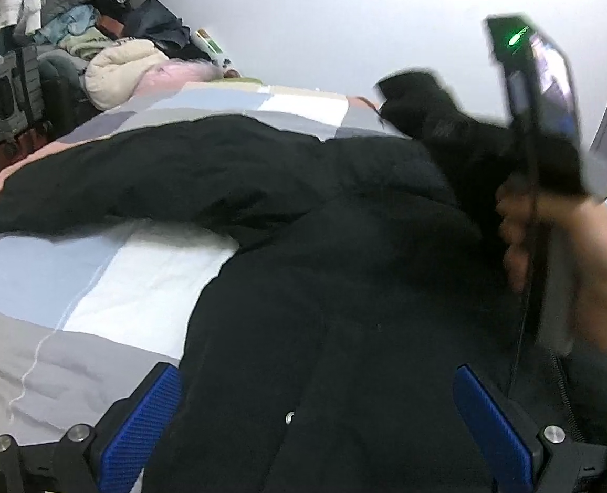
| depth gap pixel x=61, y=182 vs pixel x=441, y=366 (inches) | 4.3 |
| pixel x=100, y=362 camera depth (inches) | 7.7 |
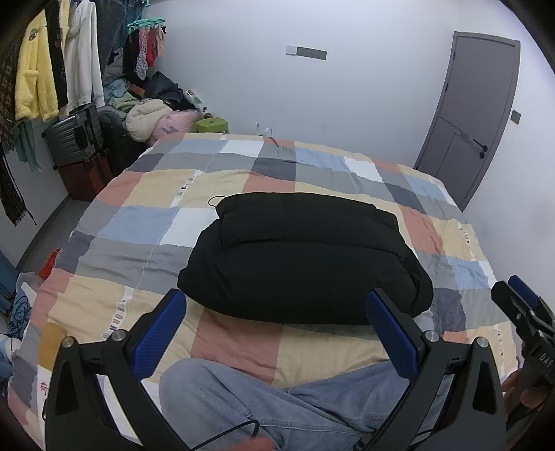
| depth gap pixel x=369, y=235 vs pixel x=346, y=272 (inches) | 2.3 |
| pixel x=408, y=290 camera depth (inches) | 14.7 |
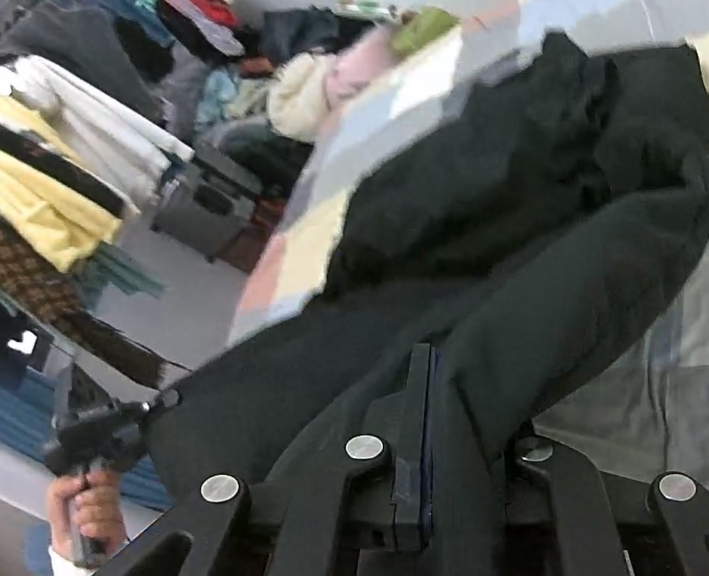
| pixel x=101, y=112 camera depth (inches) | 52.2 |
